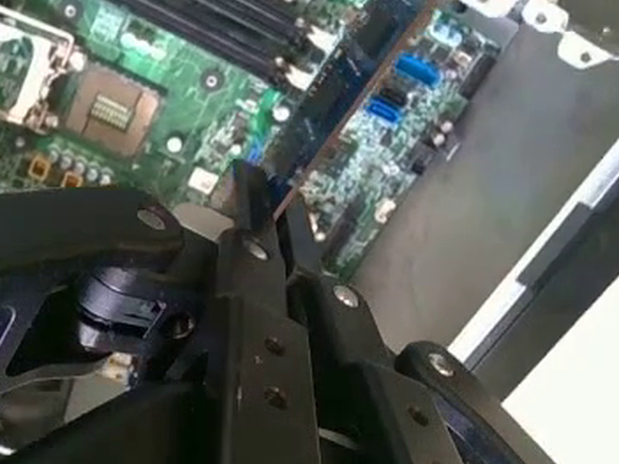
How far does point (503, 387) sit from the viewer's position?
246mm

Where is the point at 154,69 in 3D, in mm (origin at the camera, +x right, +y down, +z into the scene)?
(-77, -80, 339)

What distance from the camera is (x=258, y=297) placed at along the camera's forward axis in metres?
0.108

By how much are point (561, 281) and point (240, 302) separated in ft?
0.514

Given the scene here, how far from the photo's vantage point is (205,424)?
0.078m

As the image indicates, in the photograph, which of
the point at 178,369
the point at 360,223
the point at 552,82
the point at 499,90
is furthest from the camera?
the point at 360,223

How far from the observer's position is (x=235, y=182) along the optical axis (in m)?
0.148

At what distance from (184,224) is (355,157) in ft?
0.832

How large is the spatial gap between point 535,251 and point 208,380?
16.6 cm

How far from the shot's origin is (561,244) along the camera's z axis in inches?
8.83

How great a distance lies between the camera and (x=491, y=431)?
0.107m

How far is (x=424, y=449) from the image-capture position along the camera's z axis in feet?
0.280

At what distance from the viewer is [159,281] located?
10.8 centimetres

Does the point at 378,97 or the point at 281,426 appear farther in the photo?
the point at 378,97

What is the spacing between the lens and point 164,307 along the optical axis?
108 millimetres

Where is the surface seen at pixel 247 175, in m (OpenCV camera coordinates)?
(-0.014, -0.012, 0.152)

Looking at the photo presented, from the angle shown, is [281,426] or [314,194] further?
[314,194]

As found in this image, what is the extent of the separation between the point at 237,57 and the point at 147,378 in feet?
0.823

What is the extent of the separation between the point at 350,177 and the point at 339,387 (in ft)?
0.921

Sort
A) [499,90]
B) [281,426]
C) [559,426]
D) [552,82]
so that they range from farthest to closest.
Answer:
1. [559,426]
2. [499,90]
3. [552,82]
4. [281,426]

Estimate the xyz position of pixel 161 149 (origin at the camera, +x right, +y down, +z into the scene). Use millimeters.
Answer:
(-78, -43, 359)

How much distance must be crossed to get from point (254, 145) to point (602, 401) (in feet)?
0.985

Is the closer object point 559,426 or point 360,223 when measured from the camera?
point 360,223
